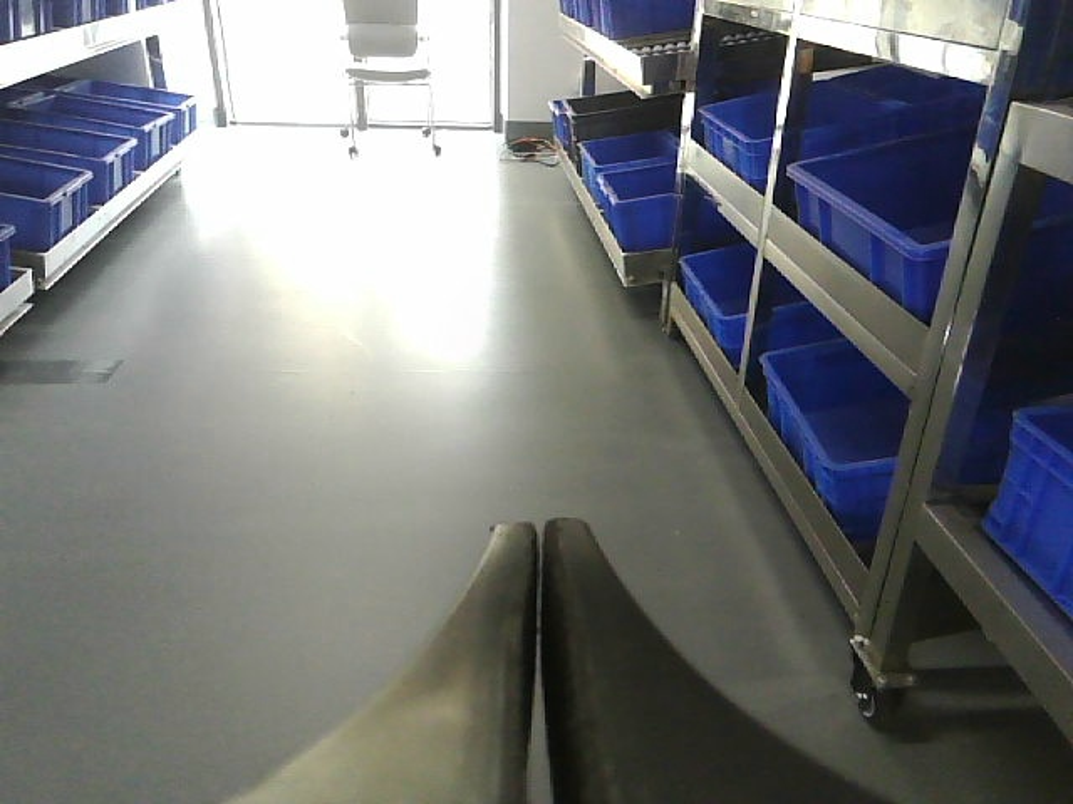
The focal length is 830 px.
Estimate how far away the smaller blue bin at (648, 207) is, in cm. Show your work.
True size ≈ 21.2 cm
Opposite edges: (607, 214), (678, 203)
Size in pixels = sqrt((678 - 607)^2 + (214 - 203)^2) = 72 px
Distance from the camera = focal length * true size / size in pixels = 830 * 21.2 / 72 = 244.4 cm
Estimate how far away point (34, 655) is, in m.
1.350
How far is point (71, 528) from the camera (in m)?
1.639
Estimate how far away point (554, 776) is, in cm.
8.3
